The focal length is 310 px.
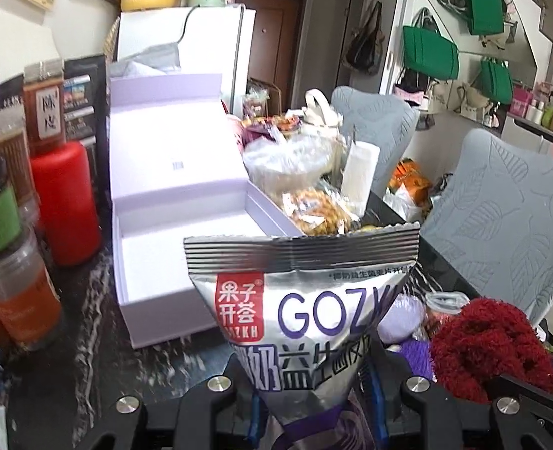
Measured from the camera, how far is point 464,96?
2.019 m

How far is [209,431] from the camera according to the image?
60mm

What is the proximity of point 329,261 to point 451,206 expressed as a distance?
28.95 inches

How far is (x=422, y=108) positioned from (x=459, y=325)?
2.140 metres

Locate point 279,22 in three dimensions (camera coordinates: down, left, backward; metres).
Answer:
(-2.617, 0.043, -3.367)

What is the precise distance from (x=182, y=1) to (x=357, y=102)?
31.55 inches

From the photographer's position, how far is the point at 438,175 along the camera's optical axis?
2187mm

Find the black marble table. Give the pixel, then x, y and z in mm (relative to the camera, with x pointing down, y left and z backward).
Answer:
[81,388], at (145, 188, -215)

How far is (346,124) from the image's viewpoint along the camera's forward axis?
3.188ft

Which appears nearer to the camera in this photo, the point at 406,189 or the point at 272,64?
the point at 406,189

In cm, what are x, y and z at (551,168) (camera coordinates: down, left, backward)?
(-14.5, -61.6, -48.1)

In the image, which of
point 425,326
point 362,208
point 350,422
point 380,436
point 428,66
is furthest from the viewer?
point 428,66

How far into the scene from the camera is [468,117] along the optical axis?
2.069m

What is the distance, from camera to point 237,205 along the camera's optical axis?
503 mm

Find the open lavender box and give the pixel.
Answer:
(153, 251)

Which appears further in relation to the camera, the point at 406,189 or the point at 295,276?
the point at 406,189

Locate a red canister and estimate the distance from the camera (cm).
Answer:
(64, 203), 32.0 cm

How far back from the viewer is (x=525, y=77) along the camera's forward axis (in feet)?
4.784

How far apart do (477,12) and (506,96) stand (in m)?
0.737

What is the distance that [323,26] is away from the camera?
3.003 m
